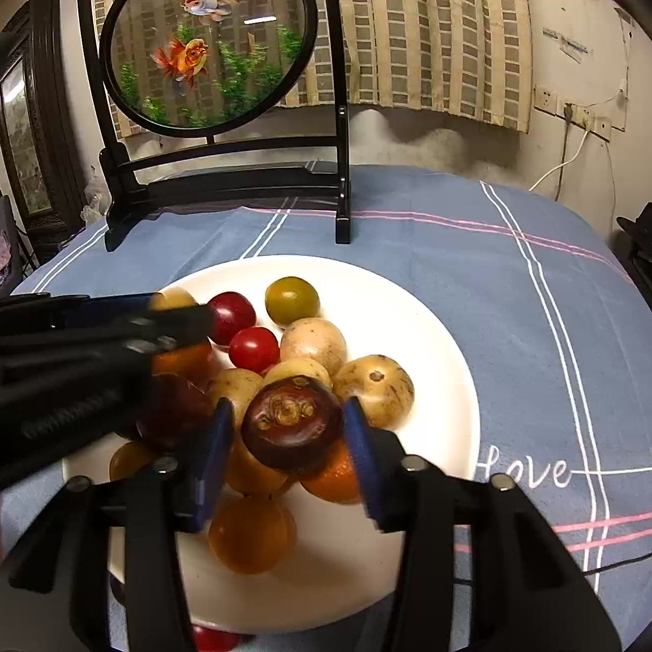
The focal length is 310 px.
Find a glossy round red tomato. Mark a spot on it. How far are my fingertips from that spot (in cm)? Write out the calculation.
Where the fingertips would meet: pixel (293, 412), depth ≈ 12.9 cm
Glossy round red tomato: pixel (254, 349), depth ≈ 18.5 cm
Ahead = object depth - fingertip depth = 18.5 - 12.9 = 5.6 cm
Right of the fingertips ≈ -2.3 cm
Down from the fingertips ≈ -2.3 cm
Straight-line distance = sqrt(ahead^2 + right^2 + down^2) = sqrt(5.6^2 + (-2.3)^2 + (-2.3)^2) = 6.5 cm
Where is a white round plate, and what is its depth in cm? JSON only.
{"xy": [340, 566], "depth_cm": 11.3}
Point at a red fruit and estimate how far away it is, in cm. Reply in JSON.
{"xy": [234, 313], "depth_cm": 20.5}
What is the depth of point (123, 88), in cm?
28.4
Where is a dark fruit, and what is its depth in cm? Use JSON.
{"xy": [293, 420], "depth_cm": 11.3}
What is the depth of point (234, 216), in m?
0.392
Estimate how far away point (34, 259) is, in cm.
153.5
